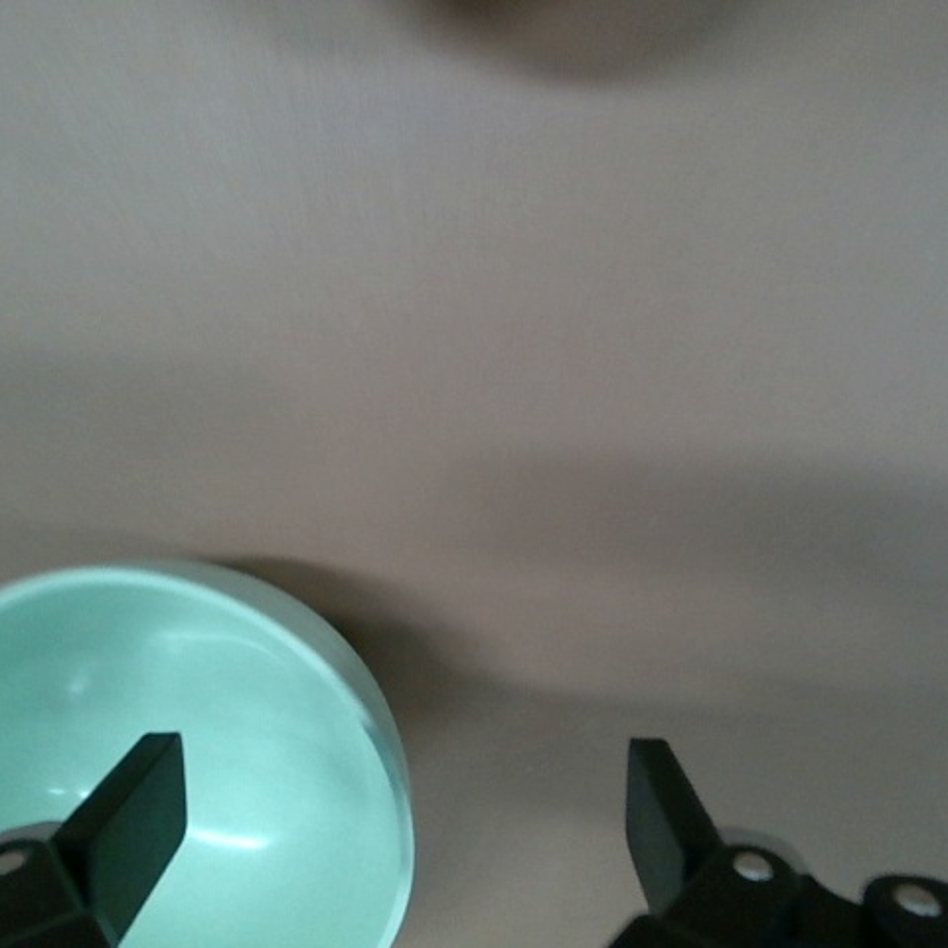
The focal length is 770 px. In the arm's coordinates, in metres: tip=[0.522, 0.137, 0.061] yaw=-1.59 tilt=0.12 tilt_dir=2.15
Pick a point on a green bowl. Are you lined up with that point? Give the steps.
Green bowl: pixel (34, 690)
Going straight down, the gripper lands at: (445, 641)
Offset right in the image ≈ -0.114 m
Offset up in the image ≈ -0.008 m
Image right, in the arm's axes = (cos(yaw), sin(yaw)) = (cos(-1.59), sin(-1.59)) = (-0.019, -1.000)
Image up, in the arm's axes = (-sin(yaw), cos(yaw)) = (1.000, -0.019)
Move = offset right × image right + offset up × image up = -0.114 × (-0.019, -1.000) + (-0.008) × (1.000, -0.019) = (-0.006, 0.114) m
Target = tip + move = (0.522, 0.137) + (-0.006, 0.114) = (0.516, 0.251) m
Length of the move = √((-0.006)² + 0.114²) = 0.114 m
Lined up (within 0.02 m)? 0.114 ≥ 0.02, so no
